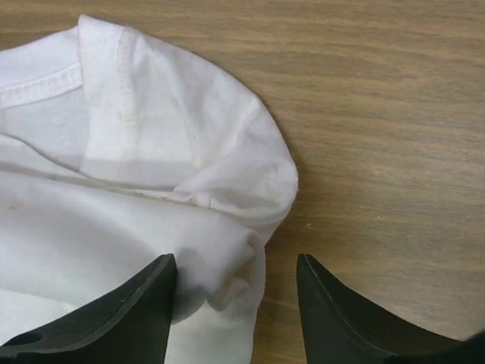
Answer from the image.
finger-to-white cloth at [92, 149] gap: 10 cm.
